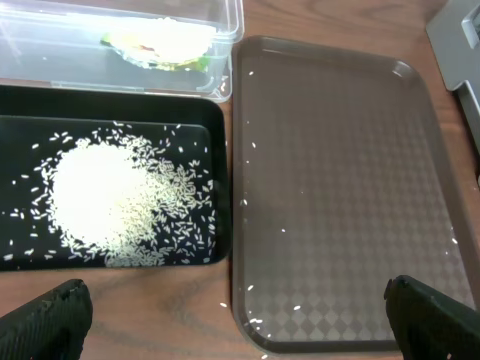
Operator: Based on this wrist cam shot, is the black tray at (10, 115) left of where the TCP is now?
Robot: yep
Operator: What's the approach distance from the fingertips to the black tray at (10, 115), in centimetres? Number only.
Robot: 27.6
